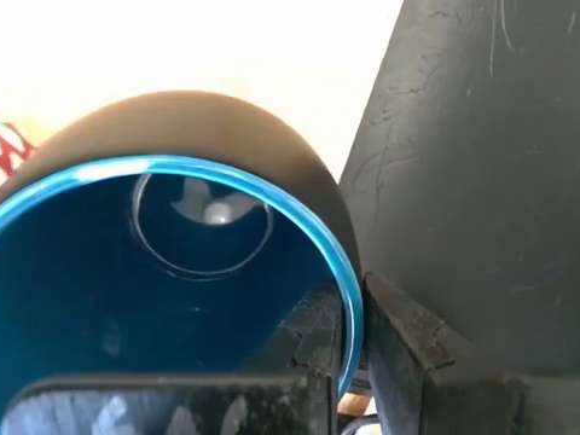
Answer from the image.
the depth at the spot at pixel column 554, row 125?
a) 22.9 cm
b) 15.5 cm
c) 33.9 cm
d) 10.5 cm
a

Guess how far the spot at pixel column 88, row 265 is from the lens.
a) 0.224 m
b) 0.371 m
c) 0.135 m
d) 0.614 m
c

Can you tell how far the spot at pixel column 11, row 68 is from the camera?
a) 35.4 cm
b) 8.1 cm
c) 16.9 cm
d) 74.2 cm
c

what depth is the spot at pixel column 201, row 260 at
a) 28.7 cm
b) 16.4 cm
b

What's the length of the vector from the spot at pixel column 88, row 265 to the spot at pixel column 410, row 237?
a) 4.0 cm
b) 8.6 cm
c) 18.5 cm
c

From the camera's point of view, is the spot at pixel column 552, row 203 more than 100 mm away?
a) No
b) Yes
b

